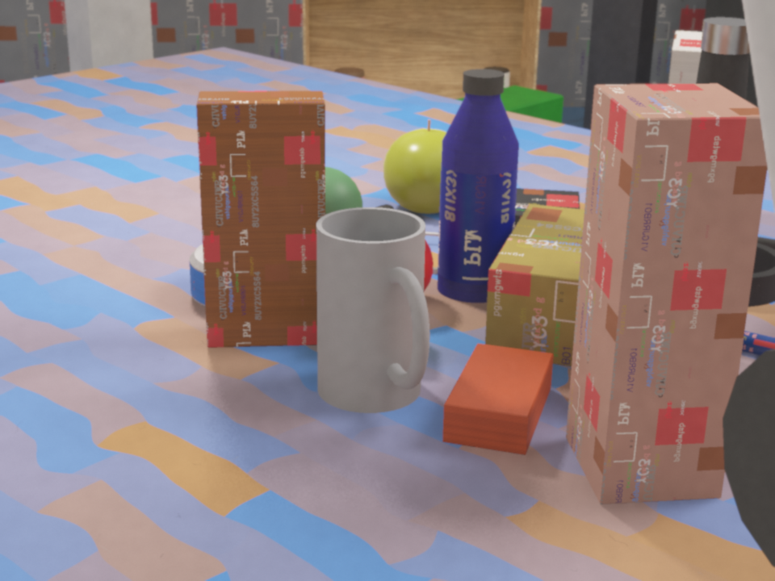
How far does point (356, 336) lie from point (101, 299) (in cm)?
26.7

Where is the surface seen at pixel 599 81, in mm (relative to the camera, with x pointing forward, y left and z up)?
(3770, -663, 655)

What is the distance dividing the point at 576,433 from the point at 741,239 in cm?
15.8

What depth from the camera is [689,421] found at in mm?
640

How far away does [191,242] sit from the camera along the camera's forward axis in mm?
1026

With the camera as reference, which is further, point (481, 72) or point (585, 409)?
point (481, 72)

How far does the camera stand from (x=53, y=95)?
1.514m

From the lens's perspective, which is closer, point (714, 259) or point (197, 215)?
point (714, 259)

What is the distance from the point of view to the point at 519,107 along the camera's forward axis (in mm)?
2237

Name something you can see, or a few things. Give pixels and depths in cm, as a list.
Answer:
- mug (370,309): 72.0 cm
- box (261,215): 79.7 cm

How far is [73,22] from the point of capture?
2.749 meters

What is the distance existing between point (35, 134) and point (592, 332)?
2.864 feet

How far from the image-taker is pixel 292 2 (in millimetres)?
4275

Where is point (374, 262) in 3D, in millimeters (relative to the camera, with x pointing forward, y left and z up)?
(709, 7, 16)

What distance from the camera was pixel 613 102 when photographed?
60.9 cm

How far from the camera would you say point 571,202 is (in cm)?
107.2

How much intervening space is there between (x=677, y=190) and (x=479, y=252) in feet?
1.041

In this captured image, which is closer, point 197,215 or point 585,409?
point 585,409
